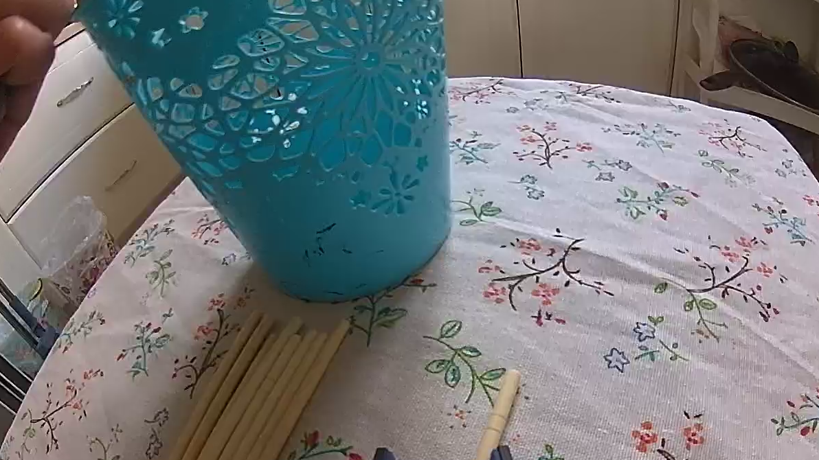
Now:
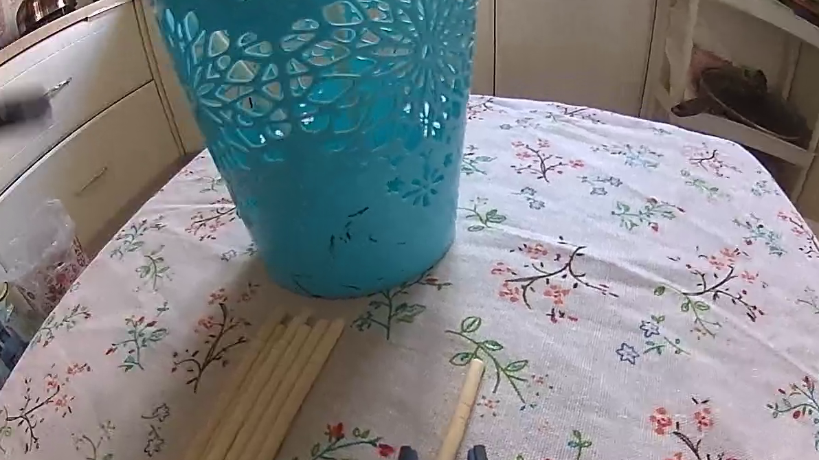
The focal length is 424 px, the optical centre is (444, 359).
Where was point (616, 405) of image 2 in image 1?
[596, 418]
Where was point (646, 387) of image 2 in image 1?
[633, 398]
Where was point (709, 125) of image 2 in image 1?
[740, 99]
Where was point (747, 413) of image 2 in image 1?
[746, 429]
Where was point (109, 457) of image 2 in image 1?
[117, 459]
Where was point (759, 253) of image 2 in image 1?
[779, 242]
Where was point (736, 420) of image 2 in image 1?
[731, 437]
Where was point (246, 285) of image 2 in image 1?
[242, 290]
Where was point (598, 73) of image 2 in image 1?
[626, 46]
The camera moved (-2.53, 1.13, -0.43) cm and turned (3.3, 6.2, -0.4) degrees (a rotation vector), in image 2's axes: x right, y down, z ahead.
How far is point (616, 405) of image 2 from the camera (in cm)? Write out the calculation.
Match in image 1: (596, 418)
Lens distortion: too large to triangulate
Depth ≈ 14.0 cm
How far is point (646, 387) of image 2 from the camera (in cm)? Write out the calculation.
Match in image 1: (633, 398)
Lens distortion: too large to triangulate
Depth ≈ 14.4 cm
